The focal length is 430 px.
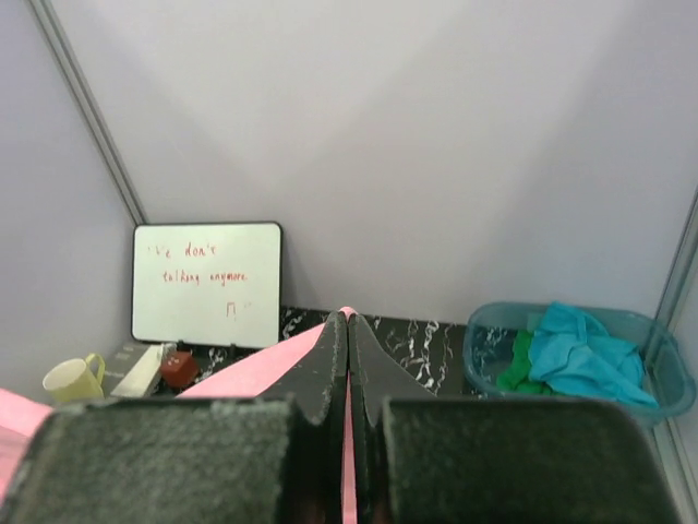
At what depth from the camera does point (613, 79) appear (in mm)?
637

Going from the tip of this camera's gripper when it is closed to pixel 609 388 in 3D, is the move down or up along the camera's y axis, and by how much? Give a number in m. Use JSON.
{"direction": "down", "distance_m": 0.188}

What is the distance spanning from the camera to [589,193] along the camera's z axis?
2.441 ft

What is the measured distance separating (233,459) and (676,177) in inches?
33.85

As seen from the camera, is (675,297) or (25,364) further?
(25,364)

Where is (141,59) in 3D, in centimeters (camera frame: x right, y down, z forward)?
(-42.9, -41.8, 85.4)

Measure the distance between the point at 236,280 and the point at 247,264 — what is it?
0.046 m

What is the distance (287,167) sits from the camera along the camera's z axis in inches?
35.42

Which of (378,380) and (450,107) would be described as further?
(450,107)

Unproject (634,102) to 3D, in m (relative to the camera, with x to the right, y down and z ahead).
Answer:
(0.429, -0.252, 0.646)

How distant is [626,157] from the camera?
2.271 ft

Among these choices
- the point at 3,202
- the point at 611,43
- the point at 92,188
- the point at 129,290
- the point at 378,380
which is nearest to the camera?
the point at 378,380

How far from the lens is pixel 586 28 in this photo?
2.011 ft

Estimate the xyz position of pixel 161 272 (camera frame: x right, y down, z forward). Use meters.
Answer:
(-0.480, 0.014, 1.067)

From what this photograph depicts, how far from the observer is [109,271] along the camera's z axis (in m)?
1.049

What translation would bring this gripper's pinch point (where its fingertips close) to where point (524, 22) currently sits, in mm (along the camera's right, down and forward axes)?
(257, -384, 482)

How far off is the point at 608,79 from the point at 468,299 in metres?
0.494

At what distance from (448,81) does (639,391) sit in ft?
2.011

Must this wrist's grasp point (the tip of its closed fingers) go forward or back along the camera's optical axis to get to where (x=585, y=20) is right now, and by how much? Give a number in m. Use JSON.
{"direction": "forward", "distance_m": 0.459}

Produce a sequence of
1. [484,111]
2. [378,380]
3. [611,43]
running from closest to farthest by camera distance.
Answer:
[378,380] < [611,43] < [484,111]

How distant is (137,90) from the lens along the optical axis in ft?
2.945

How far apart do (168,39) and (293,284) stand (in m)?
0.593

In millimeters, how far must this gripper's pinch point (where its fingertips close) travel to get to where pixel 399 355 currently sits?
820

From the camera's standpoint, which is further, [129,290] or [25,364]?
[129,290]

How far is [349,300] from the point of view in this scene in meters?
1.069

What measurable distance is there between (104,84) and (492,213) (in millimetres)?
863

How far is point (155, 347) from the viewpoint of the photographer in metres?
1.052
